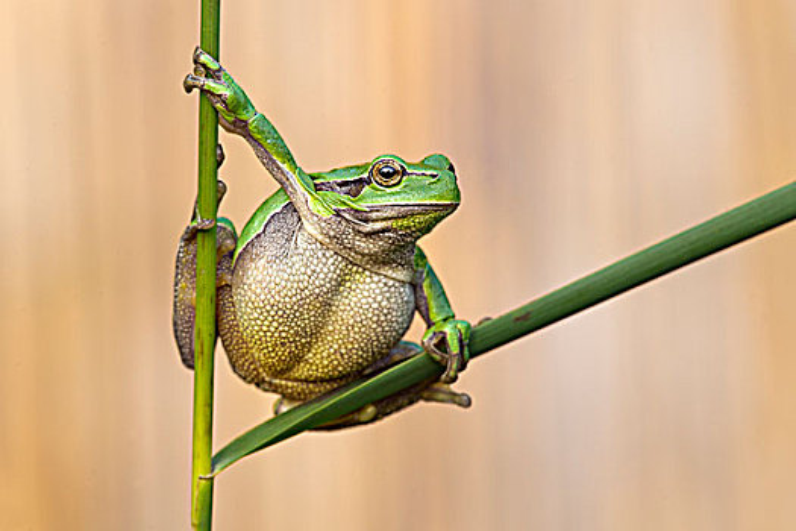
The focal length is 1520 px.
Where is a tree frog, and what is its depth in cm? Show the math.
Location: (325, 267)
Opposite edges: (194, 52), (416, 401)
Size in pixels = sqrt((416 - 194)^2 + (401 - 52)^2) = 414 px
Actual size ≈ 4.3 cm
Distance from the camera = focal length * actual size / size in pixels = 1520 * 4.3 / 414 = 15.8 cm
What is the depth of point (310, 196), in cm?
15.5
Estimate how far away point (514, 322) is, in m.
0.133
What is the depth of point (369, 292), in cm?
15.9
